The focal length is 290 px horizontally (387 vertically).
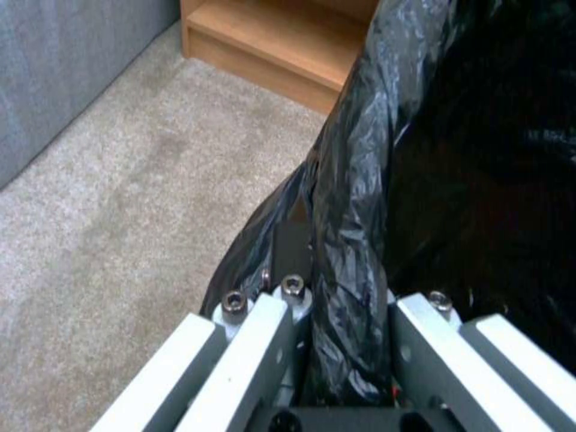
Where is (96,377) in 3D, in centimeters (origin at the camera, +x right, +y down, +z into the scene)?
(-20.4, 13.1, 31.1)

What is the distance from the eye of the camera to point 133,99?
0.548m

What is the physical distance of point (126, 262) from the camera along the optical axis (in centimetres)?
38.3

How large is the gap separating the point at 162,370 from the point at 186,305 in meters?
0.323

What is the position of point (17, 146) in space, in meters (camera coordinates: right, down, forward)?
(-0.370, -0.070, 0.399)

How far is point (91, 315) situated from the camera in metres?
0.341

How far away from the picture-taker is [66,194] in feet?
1.369

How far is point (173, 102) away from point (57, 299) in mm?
332

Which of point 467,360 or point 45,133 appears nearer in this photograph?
point 467,360

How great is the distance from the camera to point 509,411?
5.6 cm

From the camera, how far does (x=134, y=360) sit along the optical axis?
1.072 ft

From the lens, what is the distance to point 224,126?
1.831ft

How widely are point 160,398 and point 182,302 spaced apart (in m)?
0.331

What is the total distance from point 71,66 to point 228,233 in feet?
1.029

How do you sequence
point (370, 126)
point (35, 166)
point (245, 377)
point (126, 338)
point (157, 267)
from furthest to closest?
1. point (35, 166)
2. point (157, 267)
3. point (126, 338)
4. point (370, 126)
5. point (245, 377)

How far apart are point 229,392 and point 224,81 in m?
0.634

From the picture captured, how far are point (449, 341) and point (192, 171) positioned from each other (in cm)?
46.6

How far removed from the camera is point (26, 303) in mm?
334

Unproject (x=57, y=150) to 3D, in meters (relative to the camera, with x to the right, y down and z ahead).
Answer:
(-0.357, -0.074, 0.452)

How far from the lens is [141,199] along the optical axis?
43.9 centimetres

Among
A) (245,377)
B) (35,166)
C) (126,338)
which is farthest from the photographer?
(35,166)
